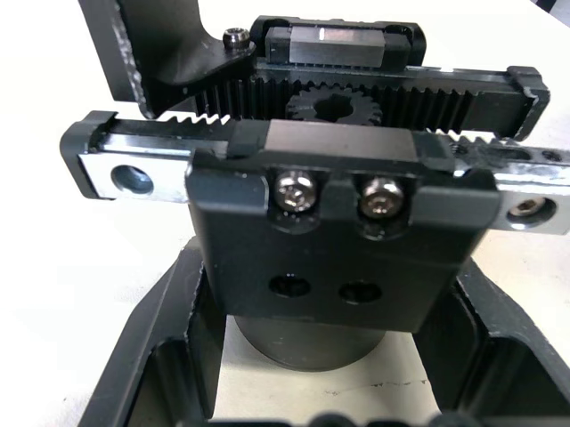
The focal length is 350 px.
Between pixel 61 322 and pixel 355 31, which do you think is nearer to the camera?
pixel 355 31

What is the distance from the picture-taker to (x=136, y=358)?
0.055 metres

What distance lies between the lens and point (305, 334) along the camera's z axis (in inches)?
2.99

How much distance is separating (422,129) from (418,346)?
0.154 feet

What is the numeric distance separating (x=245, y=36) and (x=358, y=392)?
0.090 meters

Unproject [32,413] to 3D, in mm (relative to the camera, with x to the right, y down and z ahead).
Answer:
(-64, 51, 89)

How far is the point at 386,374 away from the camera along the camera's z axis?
3.80 inches

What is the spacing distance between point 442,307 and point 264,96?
5.3cm

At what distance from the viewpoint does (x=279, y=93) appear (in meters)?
0.068

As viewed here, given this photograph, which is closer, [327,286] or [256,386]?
[327,286]

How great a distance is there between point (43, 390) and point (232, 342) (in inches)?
1.98

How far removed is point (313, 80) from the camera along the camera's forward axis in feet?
0.221

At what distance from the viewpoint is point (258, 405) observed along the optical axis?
9.1 centimetres

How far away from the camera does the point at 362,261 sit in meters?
0.050

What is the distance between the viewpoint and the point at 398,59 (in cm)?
6.7

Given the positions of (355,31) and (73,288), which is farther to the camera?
(73,288)

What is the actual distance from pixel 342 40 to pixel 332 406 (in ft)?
0.285

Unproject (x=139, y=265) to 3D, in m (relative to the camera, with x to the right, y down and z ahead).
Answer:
(-0.049, 0.018, 0.118)

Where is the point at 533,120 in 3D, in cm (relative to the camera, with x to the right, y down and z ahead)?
(4.8, -1.8, 6.8)

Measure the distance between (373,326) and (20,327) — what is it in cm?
10.4

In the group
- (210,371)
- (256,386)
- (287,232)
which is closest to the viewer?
(287,232)

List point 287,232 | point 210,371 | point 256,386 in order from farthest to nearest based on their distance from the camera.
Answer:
point 256,386 → point 210,371 → point 287,232

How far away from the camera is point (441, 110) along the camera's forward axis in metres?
0.067
